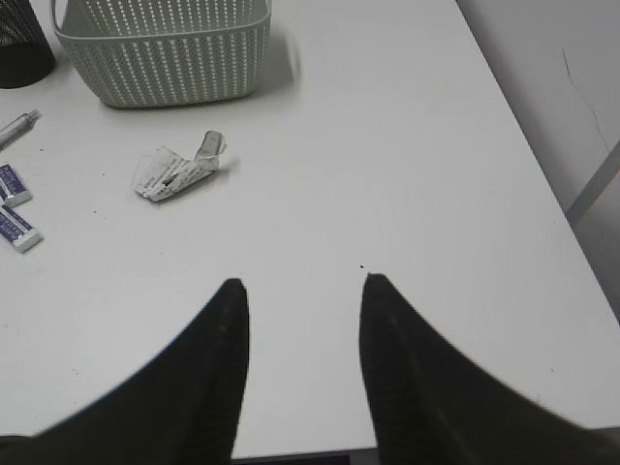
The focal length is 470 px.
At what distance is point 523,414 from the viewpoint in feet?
0.217

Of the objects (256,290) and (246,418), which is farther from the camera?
(256,290)

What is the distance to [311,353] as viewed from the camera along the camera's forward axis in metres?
0.345

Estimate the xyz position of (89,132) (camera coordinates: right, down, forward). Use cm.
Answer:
(-22.4, -8.4, 48.3)

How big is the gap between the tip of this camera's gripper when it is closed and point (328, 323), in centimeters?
24.5

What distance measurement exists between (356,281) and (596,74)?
12.73 inches

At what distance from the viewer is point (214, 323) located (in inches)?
3.65

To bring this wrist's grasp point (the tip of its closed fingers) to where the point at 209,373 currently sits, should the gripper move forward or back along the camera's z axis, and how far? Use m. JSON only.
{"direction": "back", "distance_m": 0.044}

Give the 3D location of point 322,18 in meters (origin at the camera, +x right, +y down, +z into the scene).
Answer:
(0.013, -0.257, 0.624)

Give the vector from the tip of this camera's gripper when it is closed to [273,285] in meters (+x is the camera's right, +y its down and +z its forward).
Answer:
(-0.029, 0.030, 0.257)

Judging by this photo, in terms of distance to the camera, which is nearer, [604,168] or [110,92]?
[604,168]

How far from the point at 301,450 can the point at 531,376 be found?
6.63 inches

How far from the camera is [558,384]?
335mm

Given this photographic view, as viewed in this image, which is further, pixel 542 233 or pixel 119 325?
pixel 542 233

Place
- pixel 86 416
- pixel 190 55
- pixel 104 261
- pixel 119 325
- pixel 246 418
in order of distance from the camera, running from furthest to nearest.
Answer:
pixel 190 55, pixel 104 261, pixel 119 325, pixel 246 418, pixel 86 416

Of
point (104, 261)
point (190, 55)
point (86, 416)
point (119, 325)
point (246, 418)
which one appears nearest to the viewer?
point (86, 416)

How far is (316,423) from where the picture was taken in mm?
316

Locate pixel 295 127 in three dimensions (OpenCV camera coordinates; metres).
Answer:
(-0.017, -0.091, 0.494)

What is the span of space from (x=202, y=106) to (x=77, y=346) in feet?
0.902

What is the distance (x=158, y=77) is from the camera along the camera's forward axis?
46.9 centimetres

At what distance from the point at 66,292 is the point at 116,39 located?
224mm

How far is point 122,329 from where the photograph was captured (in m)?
0.354

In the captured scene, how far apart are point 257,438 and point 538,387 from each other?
0.195 m

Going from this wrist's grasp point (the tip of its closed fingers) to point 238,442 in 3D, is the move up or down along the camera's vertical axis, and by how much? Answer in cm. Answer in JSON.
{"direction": "down", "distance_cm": 12.1}

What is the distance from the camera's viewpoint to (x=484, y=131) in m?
0.493

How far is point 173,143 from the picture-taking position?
47.6 cm

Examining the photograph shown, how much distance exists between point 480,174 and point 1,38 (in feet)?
1.643
